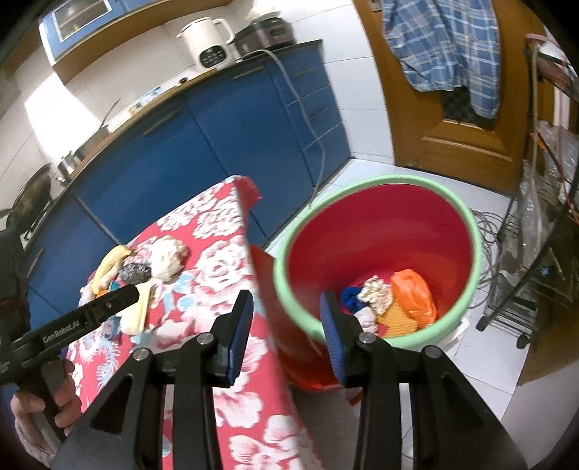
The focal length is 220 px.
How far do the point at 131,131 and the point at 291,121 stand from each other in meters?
0.680

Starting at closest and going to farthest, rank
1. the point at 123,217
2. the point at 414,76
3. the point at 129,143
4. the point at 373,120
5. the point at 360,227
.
the point at 360,227 < the point at 129,143 < the point at 123,217 < the point at 414,76 < the point at 373,120

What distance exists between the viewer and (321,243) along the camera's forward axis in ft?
1.123

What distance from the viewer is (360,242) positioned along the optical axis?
0.376 meters

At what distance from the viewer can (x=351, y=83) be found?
0.914 metres

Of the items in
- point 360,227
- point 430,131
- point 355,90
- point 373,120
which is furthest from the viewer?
point 373,120

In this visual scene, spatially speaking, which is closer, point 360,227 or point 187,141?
point 360,227

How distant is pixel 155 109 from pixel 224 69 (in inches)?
11.47

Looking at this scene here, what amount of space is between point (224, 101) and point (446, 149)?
1.015 metres

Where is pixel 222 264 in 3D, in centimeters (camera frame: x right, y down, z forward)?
(-8.5, 3.2, 27.9)

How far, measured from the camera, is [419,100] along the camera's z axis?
0.729m

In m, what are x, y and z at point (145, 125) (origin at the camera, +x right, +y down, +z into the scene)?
(-0.446, -0.358, 0.522)

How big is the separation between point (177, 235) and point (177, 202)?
380mm

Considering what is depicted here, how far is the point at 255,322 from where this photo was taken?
204mm

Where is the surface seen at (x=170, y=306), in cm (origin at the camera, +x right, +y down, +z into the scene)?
(-15.8, 9.0, 25.9)

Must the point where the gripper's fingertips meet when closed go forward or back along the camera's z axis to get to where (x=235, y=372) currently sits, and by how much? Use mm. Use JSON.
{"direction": "back", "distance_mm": 59}

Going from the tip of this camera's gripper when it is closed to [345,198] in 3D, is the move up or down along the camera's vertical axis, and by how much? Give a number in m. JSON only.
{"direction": "up", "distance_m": 0.099}

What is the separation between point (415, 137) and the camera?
0.899m

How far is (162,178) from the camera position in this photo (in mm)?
631

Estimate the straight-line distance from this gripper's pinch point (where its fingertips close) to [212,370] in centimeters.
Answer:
7.0

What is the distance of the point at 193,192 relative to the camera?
0.728 m

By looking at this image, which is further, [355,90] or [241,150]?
[355,90]

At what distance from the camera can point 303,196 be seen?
1.132 m

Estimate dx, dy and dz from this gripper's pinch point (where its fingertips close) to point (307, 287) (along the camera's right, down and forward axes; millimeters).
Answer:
(28, 36, 197)

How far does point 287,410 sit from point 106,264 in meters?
0.509

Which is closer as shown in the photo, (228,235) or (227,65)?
(228,235)

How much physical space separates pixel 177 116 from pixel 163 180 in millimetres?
222
